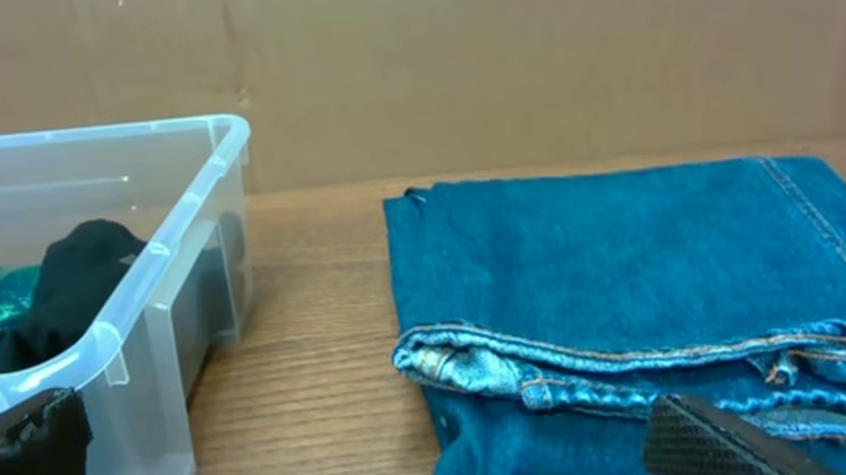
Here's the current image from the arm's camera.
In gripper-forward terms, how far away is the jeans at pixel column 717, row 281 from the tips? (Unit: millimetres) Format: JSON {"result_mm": 213}
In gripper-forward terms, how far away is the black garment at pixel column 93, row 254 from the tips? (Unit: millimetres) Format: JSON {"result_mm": 272}
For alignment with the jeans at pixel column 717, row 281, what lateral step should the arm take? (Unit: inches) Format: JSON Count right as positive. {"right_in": 7.7}
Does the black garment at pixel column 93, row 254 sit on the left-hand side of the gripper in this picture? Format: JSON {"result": true}
